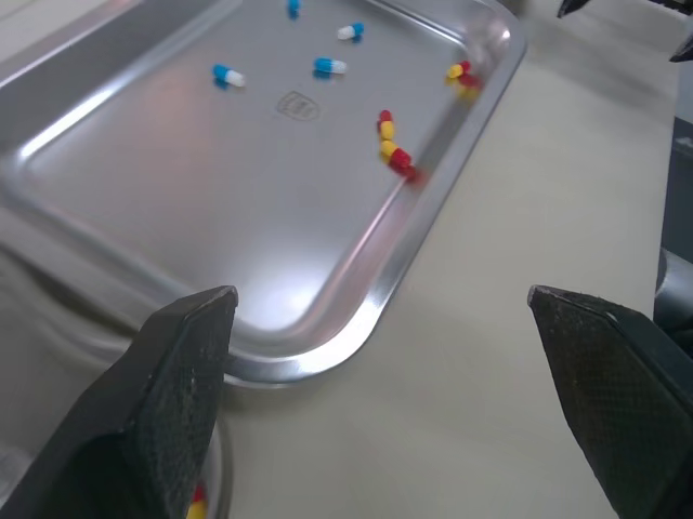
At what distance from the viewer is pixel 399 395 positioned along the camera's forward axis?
0.179 meters

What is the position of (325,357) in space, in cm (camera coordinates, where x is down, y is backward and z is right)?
(3.6, -15.7, -0.8)

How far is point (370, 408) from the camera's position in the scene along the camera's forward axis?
17.5 cm

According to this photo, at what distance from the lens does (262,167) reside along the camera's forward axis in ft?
0.759

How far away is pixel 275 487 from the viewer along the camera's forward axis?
151mm

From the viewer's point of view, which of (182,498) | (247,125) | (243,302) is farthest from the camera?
(247,125)

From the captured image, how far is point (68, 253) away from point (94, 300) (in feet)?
0.080

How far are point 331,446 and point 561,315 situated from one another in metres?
0.109

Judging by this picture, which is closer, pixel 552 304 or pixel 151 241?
pixel 552 304

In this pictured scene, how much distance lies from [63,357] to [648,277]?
28.5 centimetres

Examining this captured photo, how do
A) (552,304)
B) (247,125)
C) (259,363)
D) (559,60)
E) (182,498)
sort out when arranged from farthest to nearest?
(559,60), (247,125), (259,363), (552,304), (182,498)

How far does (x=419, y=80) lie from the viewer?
285 millimetres

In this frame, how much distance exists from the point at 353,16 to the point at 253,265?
0.217m

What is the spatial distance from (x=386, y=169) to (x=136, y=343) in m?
0.191

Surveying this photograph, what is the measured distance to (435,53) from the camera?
300 mm

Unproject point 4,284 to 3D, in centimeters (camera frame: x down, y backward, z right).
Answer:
(0.9, -15.8, -12.9)

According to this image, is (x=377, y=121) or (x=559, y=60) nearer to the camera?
(x=377, y=121)

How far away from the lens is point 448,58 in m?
0.297

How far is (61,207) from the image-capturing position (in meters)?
0.199

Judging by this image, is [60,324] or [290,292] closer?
[60,324]

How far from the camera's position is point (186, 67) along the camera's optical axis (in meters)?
0.258

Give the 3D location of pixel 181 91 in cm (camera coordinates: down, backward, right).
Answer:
(-9.9, -24.7, -9.8)
